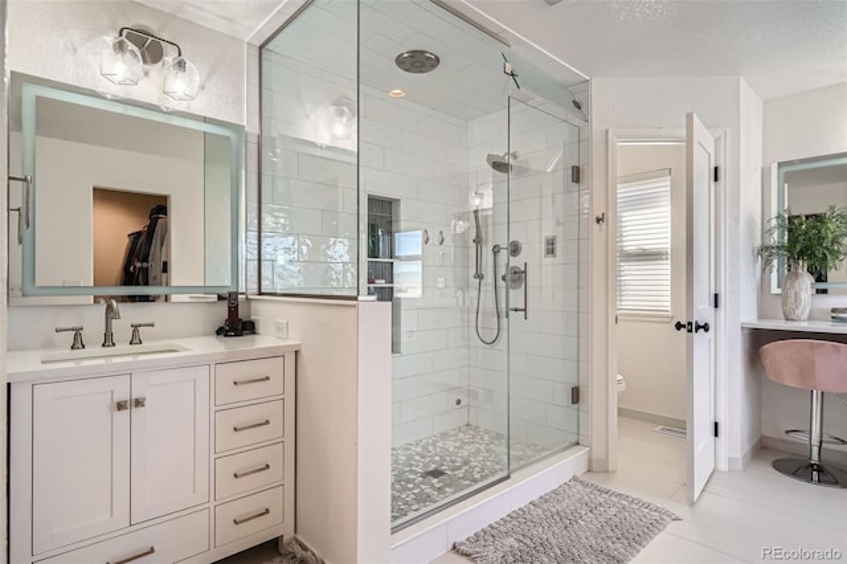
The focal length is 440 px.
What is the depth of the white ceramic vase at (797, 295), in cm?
284.4
